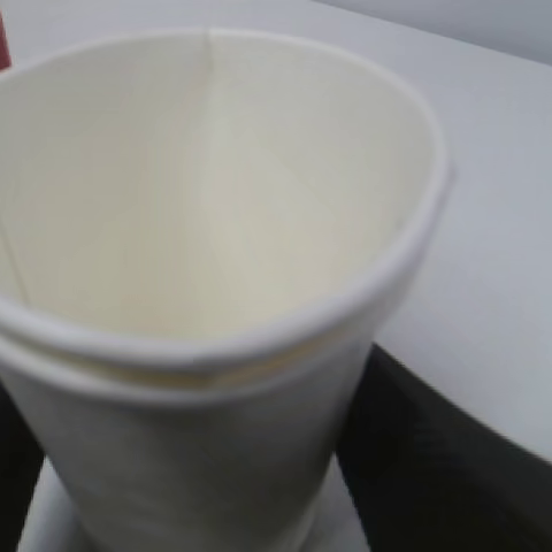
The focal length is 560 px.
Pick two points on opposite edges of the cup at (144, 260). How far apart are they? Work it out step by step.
Real size ≈ 8.1 cm
Endpoints: (57, 471), (239, 30)
Apparent size = sqrt((239 - 57)^2 + (471 - 30)^2) = 477 px
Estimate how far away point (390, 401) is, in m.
0.09
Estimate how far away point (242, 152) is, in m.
0.12
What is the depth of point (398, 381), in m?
0.10
